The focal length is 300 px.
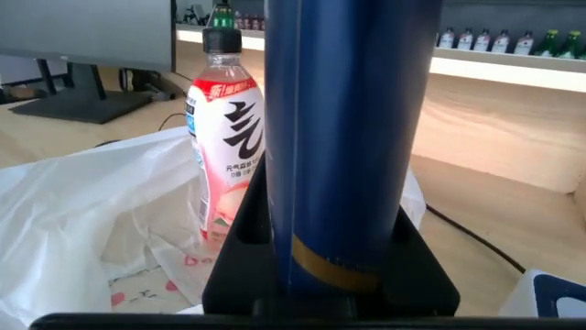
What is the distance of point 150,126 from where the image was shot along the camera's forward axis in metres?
0.614

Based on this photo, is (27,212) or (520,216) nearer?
(27,212)

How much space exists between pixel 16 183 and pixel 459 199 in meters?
0.477

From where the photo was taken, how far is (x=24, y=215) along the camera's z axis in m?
0.233

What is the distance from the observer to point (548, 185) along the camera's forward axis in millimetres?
433

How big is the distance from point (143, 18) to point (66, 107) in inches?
11.18

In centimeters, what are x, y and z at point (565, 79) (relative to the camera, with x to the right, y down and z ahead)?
(27.7, -8.7, 29.9)

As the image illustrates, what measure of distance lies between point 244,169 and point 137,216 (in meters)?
0.166

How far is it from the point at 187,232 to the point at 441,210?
314 mm

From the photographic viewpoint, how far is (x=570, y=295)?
0.195m

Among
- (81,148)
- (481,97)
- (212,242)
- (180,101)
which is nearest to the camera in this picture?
(212,242)

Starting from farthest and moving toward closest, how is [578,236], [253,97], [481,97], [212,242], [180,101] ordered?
[180,101]
[481,97]
[578,236]
[212,242]
[253,97]

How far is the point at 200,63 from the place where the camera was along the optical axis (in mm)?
696

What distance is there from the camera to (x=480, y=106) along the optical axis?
0.439 metres

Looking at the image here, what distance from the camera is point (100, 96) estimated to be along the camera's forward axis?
0.697 meters

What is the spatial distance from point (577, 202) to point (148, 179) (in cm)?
54.7

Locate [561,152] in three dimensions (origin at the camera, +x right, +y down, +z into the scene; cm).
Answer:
(37.6, -1.8, 41.1)

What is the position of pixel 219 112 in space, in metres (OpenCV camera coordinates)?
(-0.053, -0.040, 0.222)

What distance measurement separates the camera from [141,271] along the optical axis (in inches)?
10.92

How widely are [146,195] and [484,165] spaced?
19.33 inches

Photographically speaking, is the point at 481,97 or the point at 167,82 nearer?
the point at 481,97

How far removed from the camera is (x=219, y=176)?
0.828 ft

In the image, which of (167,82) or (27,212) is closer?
(27,212)
